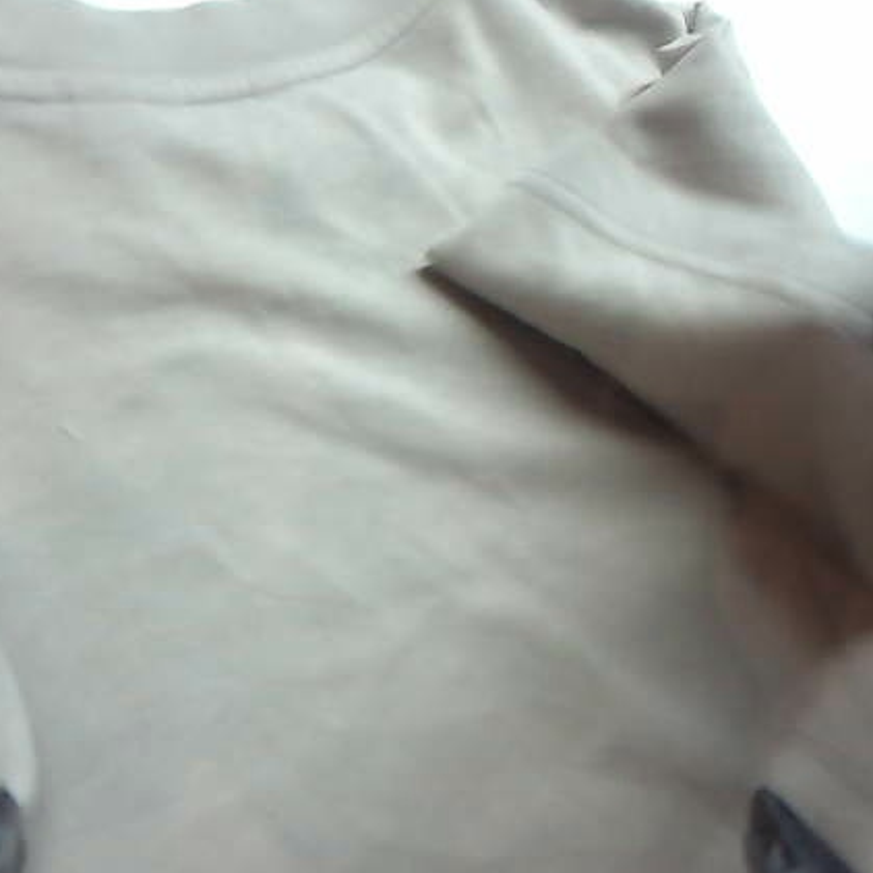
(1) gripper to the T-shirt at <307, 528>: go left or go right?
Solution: Looks like left.
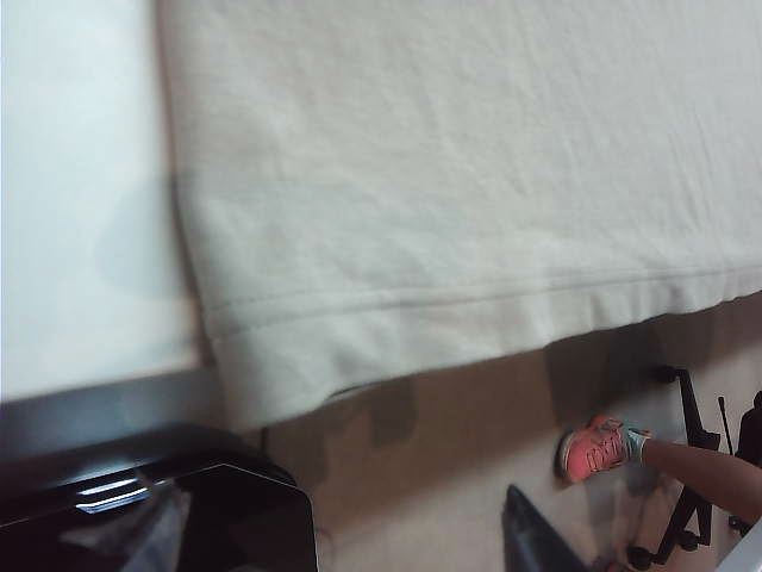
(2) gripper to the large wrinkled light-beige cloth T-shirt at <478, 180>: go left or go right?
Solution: Looks like right.
